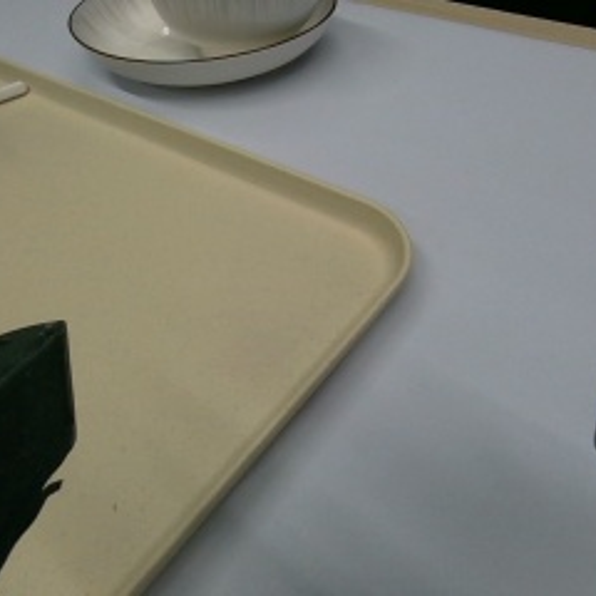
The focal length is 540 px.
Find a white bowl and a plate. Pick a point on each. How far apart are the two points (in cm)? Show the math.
White bowl: pixel (259, 26), depth ≈ 36.1 cm
Plate: pixel (117, 28), depth ≈ 38.5 cm
Gap across the image ≈ 10.3 cm
Depth gap = 38.5 − 36.1 = 2.4 cm
Distance = √(gap across the image² + depth gap²) = √(10.3² + 2.4²) = 10.6 cm
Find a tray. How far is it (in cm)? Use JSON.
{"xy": [50, 209], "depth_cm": 26.4}
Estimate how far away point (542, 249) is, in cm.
23.1
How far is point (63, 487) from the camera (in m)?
0.170
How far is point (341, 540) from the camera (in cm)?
15.7
